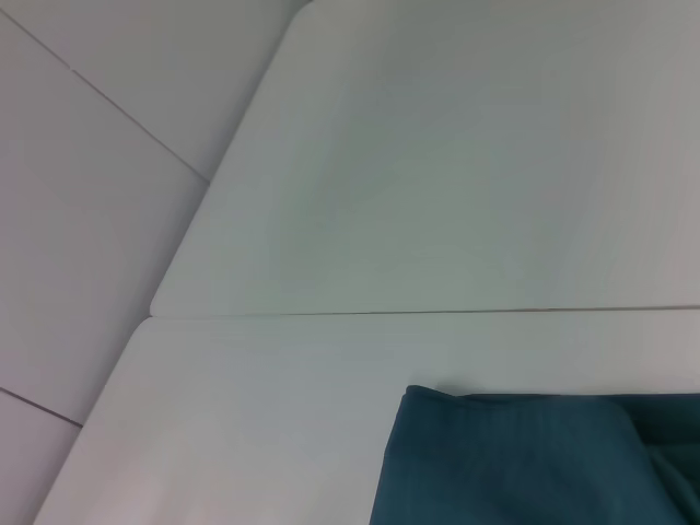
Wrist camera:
Work out how far the shirt at pixel column 525, row 459 is from the camera's viewpoint. No need to be exact.

The z-distance from the camera to the shirt at pixel column 525, row 459 is 438 mm.

Tell me how far it is between the spot at column 415, row 489 and the spot at column 350, row 102. No need to be exact.

distance from the spot at column 415, row 489 to the spot at column 350, row 102 is roughly 536 mm

camera to the table at pixel column 439, row 165 distance pls
No need to be exact.

The table at pixel column 439, row 165 sits 666 mm from the camera.

Out of the spot at column 415, row 489 and the spot at column 324, row 237, which is closer in?

Of the spot at column 415, row 489 and the spot at column 324, row 237, the shallower in depth is the spot at column 415, row 489.

